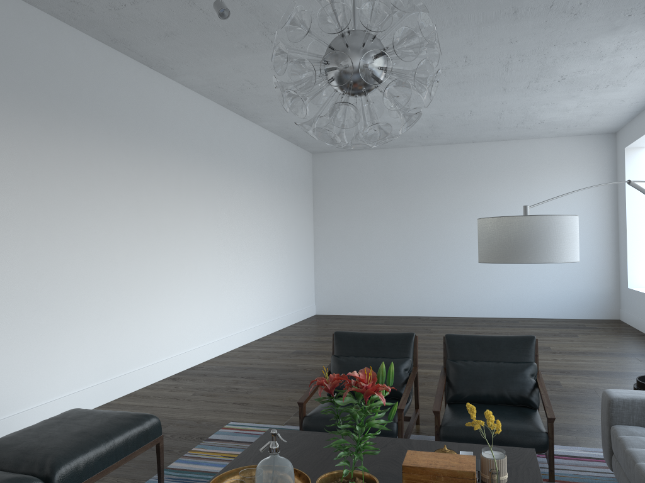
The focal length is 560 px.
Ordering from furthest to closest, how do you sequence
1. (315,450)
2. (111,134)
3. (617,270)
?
1. (617,270)
2. (111,134)
3. (315,450)

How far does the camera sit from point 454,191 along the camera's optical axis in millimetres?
10407

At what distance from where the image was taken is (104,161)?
197 inches

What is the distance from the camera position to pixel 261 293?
27.9 feet

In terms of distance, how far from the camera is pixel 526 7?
14.5ft

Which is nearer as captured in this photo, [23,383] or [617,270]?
[23,383]

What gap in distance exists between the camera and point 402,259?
420 inches

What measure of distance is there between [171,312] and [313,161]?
585cm

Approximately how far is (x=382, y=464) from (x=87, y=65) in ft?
13.6

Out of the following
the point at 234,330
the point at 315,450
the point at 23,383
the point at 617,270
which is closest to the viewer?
the point at 315,450

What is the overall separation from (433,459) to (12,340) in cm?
320

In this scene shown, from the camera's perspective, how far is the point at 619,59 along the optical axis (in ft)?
18.8

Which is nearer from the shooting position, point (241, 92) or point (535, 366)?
point (535, 366)

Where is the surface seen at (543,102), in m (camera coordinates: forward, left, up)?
(7.43, -2.94, 1.86)

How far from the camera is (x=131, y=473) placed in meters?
3.37

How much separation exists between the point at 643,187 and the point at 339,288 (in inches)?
218

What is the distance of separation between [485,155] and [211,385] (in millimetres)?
6943

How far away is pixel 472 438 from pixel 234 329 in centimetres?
480

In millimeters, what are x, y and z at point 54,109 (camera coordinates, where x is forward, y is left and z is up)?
(4433, 2127, 1047)

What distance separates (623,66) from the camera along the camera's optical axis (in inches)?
235

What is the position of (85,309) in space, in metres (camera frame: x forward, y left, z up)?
(4.73, 2.01, -0.57)

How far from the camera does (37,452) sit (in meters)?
2.48

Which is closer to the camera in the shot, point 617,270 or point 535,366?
point 535,366
